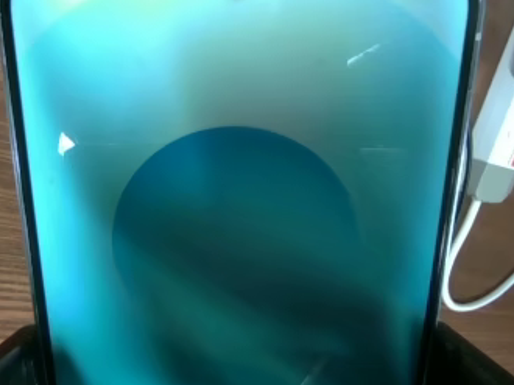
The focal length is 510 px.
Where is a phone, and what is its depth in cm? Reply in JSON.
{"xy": [239, 70], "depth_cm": 7.8}
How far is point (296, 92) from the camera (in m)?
0.078
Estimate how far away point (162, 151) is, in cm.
8.2
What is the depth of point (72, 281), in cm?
8.9
